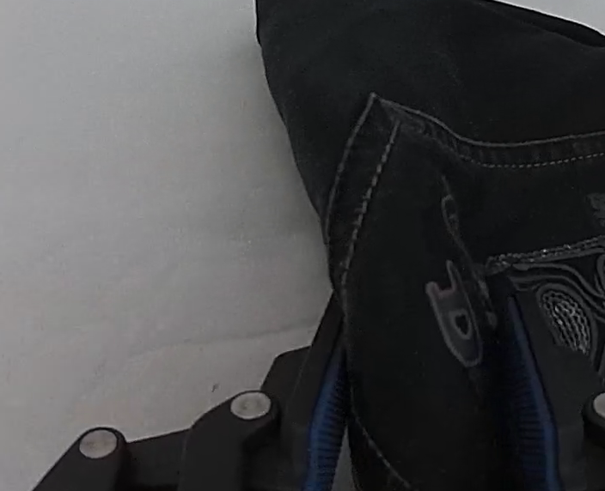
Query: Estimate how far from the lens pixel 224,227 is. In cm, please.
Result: 16.7 centimeters
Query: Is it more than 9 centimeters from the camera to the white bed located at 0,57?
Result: yes
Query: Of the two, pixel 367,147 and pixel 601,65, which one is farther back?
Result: pixel 601,65
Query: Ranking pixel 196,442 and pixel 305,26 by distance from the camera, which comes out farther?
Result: pixel 305,26
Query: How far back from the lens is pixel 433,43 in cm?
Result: 14.9 centimeters
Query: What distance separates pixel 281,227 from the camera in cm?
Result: 16.9 centimeters
